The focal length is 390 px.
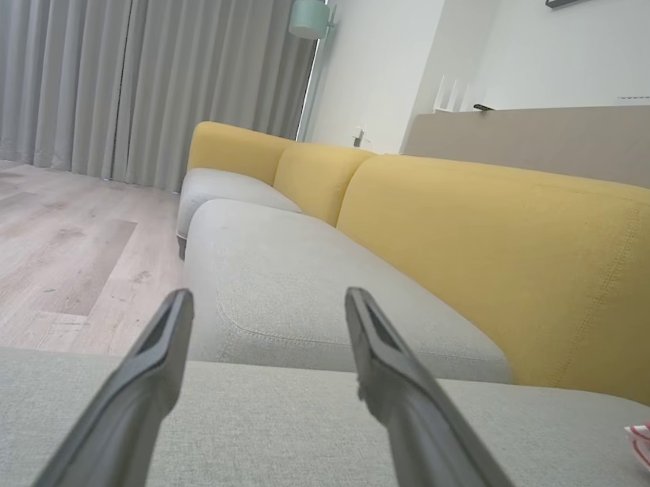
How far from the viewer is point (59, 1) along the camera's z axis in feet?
9.028

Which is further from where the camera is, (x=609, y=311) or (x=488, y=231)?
(x=488, y=231)

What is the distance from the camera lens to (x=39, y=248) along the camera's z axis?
1.384m

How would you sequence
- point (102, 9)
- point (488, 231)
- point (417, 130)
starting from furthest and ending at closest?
1. point (102, 9)
2. point (417, 130)
3. point (488, 231)

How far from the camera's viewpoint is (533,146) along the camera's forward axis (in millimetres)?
1275

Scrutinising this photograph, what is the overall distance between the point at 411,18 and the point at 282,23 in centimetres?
170.9

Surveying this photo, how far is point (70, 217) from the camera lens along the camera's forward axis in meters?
1.875

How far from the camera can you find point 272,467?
9.84 inches

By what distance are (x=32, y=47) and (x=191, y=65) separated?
1230mm

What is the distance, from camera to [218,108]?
3355mm

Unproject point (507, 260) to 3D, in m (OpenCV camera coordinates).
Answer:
(0.372, 0.036, 0.857)

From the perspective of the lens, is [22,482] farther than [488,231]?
No

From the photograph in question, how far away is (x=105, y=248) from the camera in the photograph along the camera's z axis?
158.5cm

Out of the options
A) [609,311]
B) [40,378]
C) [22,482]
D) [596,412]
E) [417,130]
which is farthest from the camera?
[417,130]

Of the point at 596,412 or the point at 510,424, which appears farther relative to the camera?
the point at 596,412

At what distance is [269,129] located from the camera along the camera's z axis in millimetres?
3555

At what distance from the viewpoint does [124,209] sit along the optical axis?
2.334 m

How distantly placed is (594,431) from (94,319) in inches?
44.28

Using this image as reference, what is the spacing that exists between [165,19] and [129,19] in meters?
0.278

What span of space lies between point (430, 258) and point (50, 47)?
3.353 m

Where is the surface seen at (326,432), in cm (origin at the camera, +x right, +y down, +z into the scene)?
(0.1, 15.3, 30.6)

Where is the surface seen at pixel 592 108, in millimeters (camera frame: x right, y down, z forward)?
(694, -351, 1126)

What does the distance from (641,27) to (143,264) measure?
1872 mm
